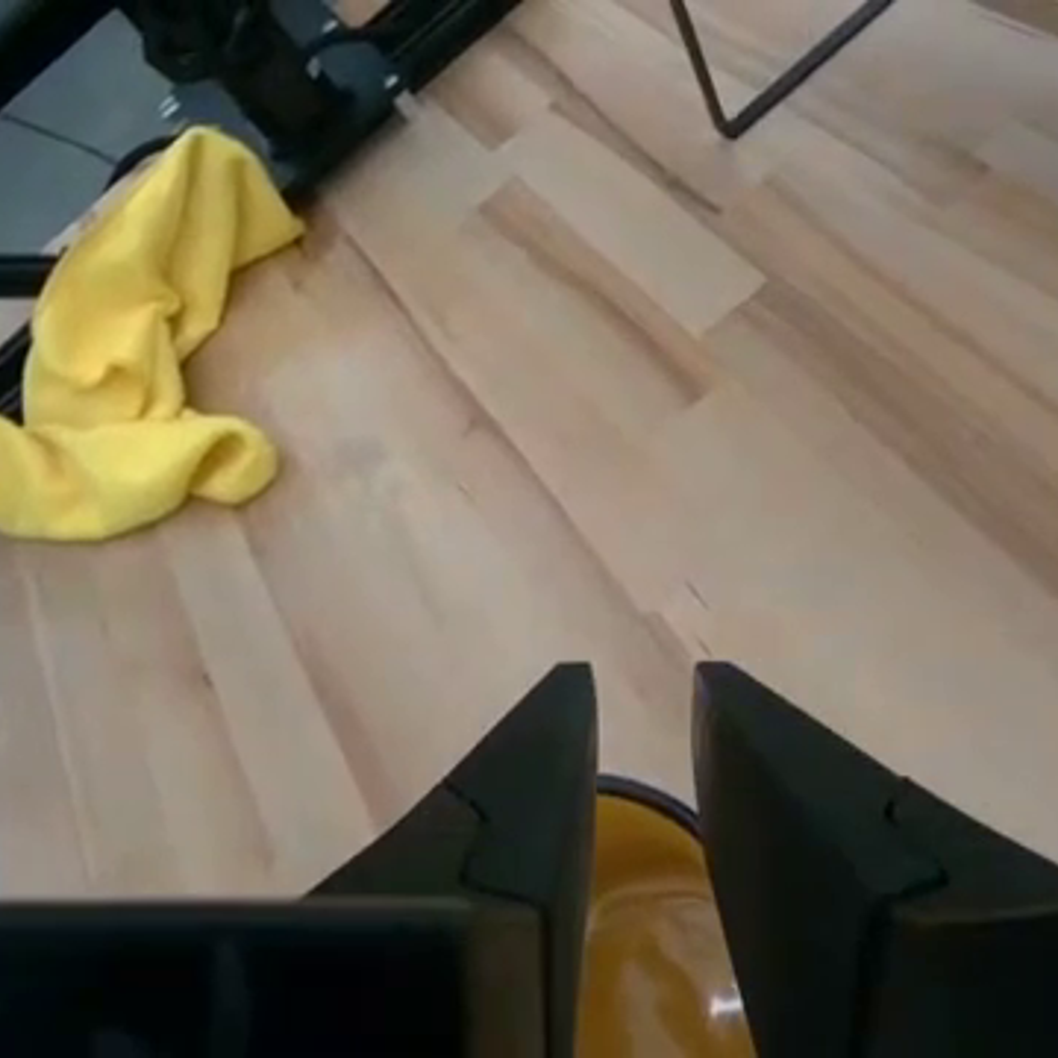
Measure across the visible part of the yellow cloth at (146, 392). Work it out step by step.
True size ~ 24.9 cm
Edge pixels: (22, 537), (295, 218)
Apparent size = sqrt((295 - 22)**2 + (537 - 218)**2) = 420 px
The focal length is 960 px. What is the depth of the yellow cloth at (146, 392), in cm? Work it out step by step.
Distance = focal length * true size / apparent size = 960 * 24.9 / 420 = 56.9 cm
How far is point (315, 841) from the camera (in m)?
0.396
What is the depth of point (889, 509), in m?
0.356
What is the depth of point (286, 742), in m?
0.425
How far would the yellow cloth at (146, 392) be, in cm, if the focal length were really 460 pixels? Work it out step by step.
Distance = focal length * true size / apparent size = 460 * 24.9 / 420 = 27.3 cm
